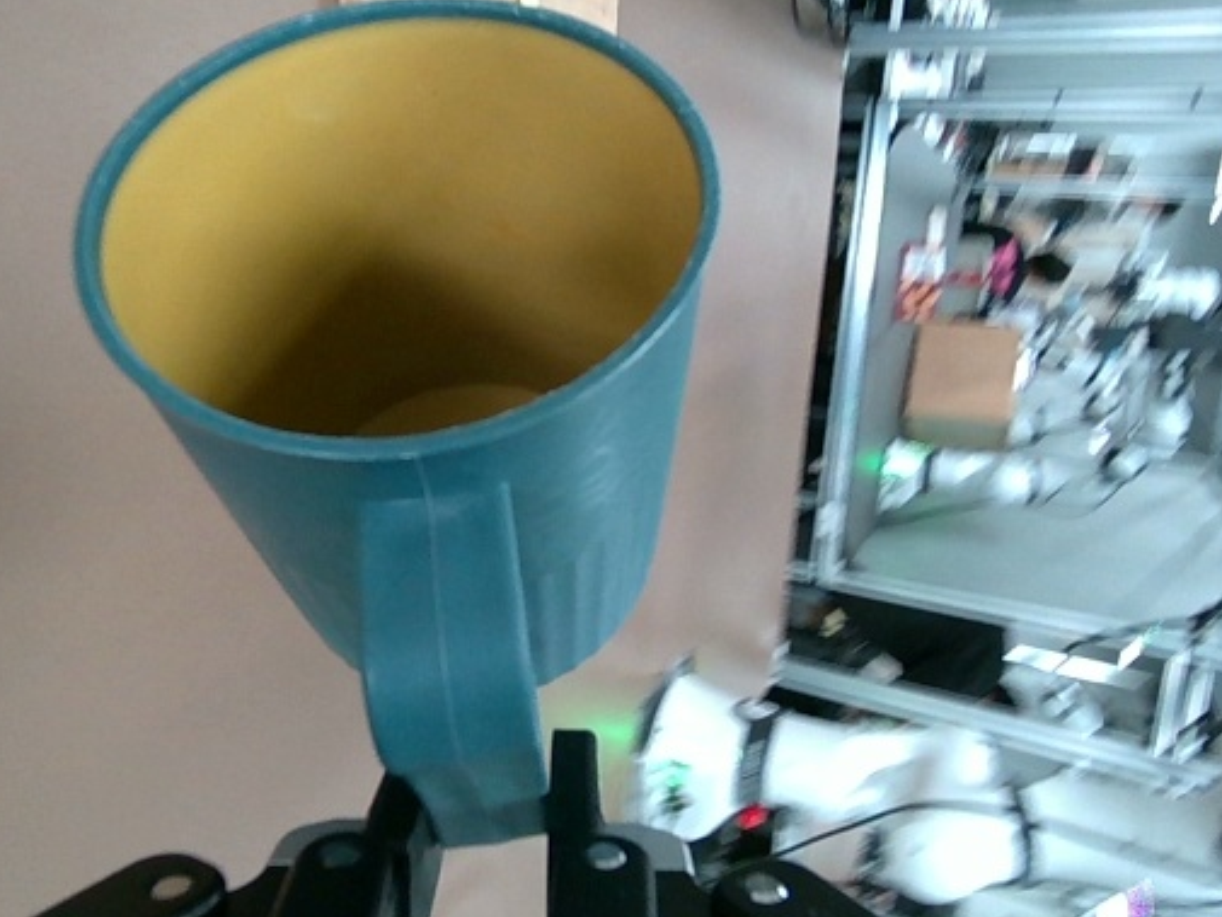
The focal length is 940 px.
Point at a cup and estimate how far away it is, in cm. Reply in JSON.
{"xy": [393, 248], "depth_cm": 15.8}
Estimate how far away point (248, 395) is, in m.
0.15
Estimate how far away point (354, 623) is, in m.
0.13
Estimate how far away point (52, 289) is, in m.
0.38
